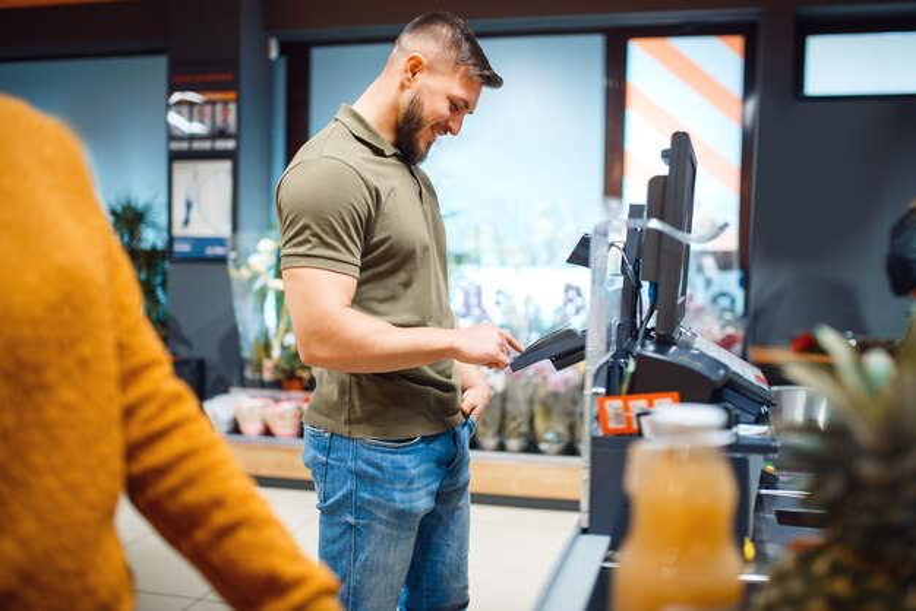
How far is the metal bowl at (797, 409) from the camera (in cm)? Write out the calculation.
Endpoints: (770, 408), (830, 414)
True size ≈ 17.4 cm
Size in the image = √((830 - 770)² + (414 - 408)²) = 60 px
Focal length ≈ 870 px
Depth = focal length · true size / size in the image = 870 · 17.4 / 60 = 252.3 cm
